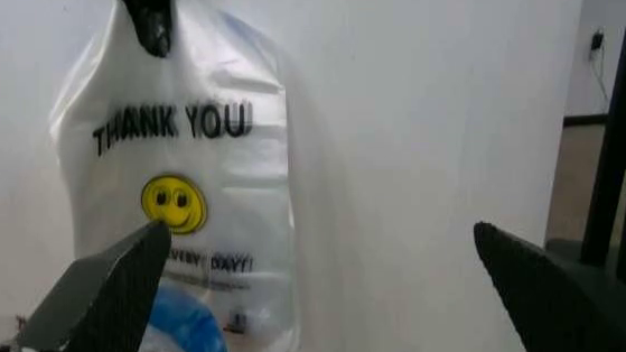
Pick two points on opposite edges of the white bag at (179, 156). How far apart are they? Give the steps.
Actual size ≈ 26.3 cm
Edges: (61, 163), (287, 151)
Size in the image = √((287 - 61)² + (163 - 151)²) = 226 px
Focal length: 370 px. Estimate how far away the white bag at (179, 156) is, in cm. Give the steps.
Depth = focal length · actual size / size in the image = 370 · 26.3 / 226 = 43.1 cm
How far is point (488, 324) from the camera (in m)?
0.54
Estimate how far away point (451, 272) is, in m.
0.52
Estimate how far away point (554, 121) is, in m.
0.46
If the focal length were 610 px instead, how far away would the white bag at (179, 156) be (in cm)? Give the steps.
Depth = focal length · actual size / size in the image = 610 · 26.3 / 226 = 71.0 cm
